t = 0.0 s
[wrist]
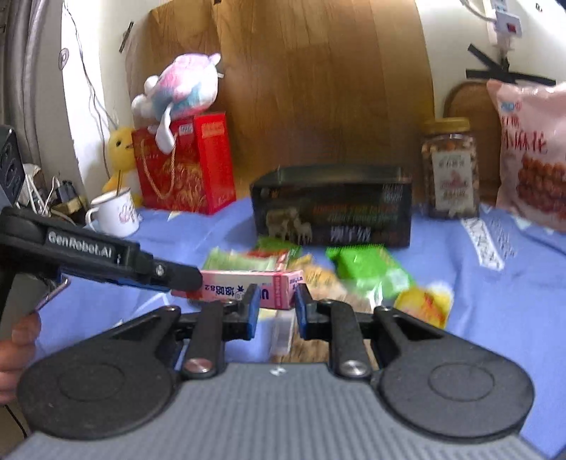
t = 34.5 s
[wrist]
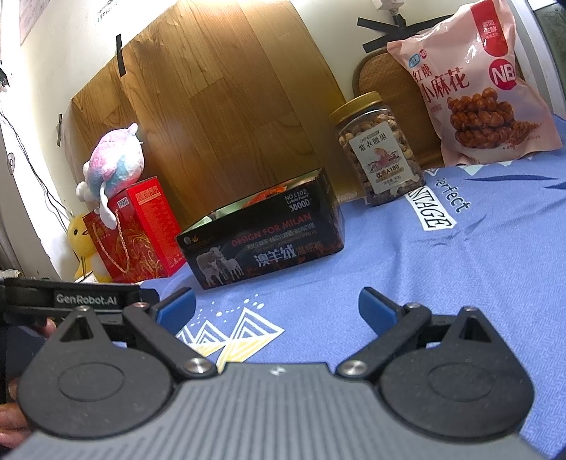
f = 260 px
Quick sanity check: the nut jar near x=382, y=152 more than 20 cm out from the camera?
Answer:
yes
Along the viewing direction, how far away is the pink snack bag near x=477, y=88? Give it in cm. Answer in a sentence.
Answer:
The estimated depth of the pink snack bag near x=477, y=88 from the camera is 22.9 cm.
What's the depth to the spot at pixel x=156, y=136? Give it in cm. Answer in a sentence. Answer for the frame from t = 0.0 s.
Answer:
The photo places the spot at pixel x=156, y=136 at a depth of 44.4 cm.
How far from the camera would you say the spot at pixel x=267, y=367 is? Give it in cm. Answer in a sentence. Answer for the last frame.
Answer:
The distance between the lens and the spot at pixel x=267, y=367 is 5.6 cm.
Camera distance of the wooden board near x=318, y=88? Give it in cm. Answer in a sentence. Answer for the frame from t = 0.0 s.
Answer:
The wooden board near x=318, y=88 lies at roughly 43.4 cm from the camera.
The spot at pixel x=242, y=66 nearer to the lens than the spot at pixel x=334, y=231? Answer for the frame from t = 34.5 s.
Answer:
no
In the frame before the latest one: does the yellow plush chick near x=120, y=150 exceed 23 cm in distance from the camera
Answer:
yes
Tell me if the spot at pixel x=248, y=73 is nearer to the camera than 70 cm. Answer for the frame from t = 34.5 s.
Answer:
yes
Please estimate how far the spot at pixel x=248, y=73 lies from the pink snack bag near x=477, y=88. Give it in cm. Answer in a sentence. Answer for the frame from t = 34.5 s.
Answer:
A straight line from the spot at pixel x=248, y=73 to the pink snack bag near x=477, y=88 would be 37.2 cm long.
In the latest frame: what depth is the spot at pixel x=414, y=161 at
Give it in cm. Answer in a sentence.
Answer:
Relative to the camera, the spot at pixel x=414, y=161 sits at a depth of 32.7 cm.
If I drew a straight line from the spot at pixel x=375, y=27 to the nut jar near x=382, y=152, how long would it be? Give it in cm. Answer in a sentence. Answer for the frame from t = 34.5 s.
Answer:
Going straight from the spot at pixel x=375, y=27 to the nut jar near x=382, y=152 covers 25.1 cm.
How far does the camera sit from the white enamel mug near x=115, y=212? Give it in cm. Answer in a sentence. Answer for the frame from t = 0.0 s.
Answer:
The distance between the camera and the white enamel mug near x=115, y=212 comes out to 42.9 cm.
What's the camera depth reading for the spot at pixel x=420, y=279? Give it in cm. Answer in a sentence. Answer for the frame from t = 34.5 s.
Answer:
The camera is separated from the spot at pixel x=420, y=279 by 16.3 cm.
